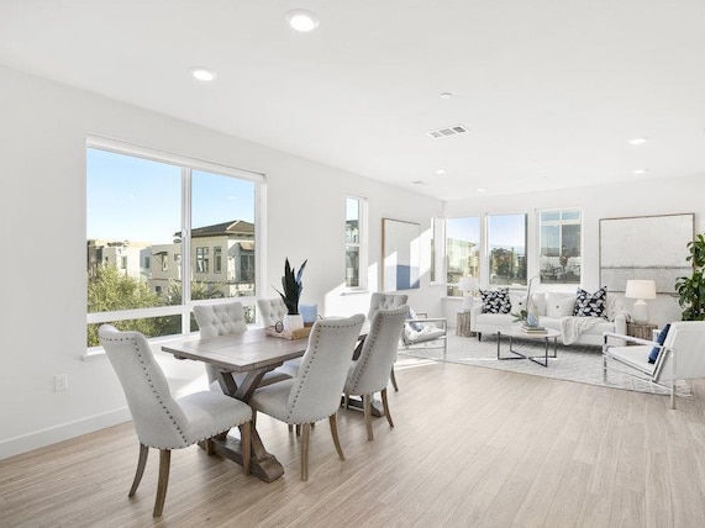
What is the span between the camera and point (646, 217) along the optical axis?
239 inches

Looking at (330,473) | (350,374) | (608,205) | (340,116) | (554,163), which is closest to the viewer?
(330,473)

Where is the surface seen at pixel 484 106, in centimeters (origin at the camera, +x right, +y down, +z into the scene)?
(110, -131, 331)

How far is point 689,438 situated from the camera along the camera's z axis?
2893mm

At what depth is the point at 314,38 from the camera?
7.79ft

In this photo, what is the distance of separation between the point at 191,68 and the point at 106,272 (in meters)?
1.82

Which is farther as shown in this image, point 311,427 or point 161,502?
point 311,427

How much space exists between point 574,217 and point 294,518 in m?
6.67

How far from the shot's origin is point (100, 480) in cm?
249

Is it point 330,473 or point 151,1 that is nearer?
point 151,1

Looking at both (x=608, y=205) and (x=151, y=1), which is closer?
(x=151, y=1)

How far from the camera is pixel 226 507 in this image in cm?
216

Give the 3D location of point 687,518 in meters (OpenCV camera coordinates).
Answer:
(1.71, 1.30, 1.98)

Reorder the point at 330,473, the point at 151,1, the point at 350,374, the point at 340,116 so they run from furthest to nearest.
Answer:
the point at 340,116 > the point at 350,374 > the point at 330,473 > the point at 151,1

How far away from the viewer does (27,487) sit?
243cm

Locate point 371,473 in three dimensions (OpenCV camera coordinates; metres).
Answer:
(0.12, 1.29, 2.48)

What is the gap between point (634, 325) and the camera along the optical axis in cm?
555

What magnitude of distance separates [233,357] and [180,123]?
2.45m

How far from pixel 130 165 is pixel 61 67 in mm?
917

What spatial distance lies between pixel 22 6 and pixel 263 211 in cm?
261

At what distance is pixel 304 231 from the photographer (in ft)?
16.5

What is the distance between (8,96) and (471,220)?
6.87 metres

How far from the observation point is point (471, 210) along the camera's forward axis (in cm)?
782
